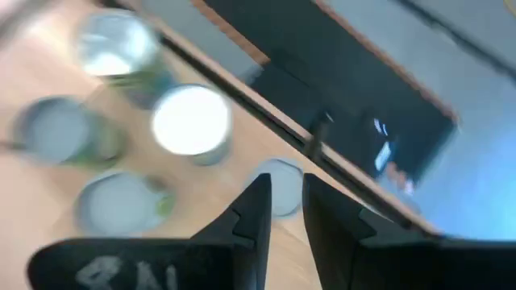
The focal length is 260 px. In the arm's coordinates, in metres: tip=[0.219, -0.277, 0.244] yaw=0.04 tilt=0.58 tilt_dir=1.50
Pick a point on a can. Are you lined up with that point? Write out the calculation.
Can: at (278, 197)
Going straight down, the gripper lands at: (252, 197)
Offset right in the picture ≈ 0.022 m
Offset up in the picture ≈ -0.001 m
Picture right, in the arm's axes = (cos(yaw), sin(yaw)) = (cos(0.04), sin(0.04)) = (0.999, 0.040)
Picture up, in the arm's axes = (-sin(yaw), cos(yaw)) = (-0.040, 0.999)
Move = offset right × picture right + offset up × picture up = 0.022 × (0.999, 0.040) + (-0.001) × (-0.040, 0.999) = (0.022, 0.000) m
Target = tip + move = (0.219, -0.277) + (0.022, 0.000) = (0.241, -0.277) m
Distance to move = √(0.022² + 0.000²) = 0.022 m
Lined up (within 0.02 m)? 0.022 ≥ 0.02, so no
